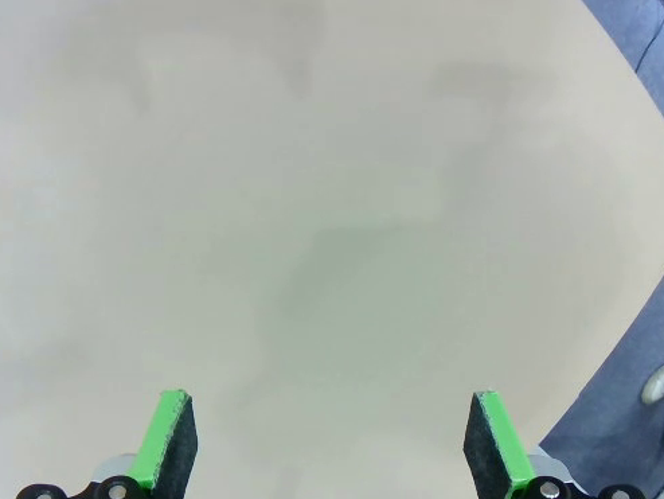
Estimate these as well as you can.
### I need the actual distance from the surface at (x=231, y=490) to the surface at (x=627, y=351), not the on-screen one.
154.2 cm

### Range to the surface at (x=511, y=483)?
8.9 cm

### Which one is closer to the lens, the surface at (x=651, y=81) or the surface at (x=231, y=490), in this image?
the surface at (x=231, y=490)

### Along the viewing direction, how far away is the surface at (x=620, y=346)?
139.4 cm

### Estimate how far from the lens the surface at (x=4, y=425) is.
27.3 cm

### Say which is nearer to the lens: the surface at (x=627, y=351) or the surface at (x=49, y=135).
the surface at (x=49, y=135)

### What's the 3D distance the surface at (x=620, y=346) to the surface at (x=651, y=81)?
89.9 cm

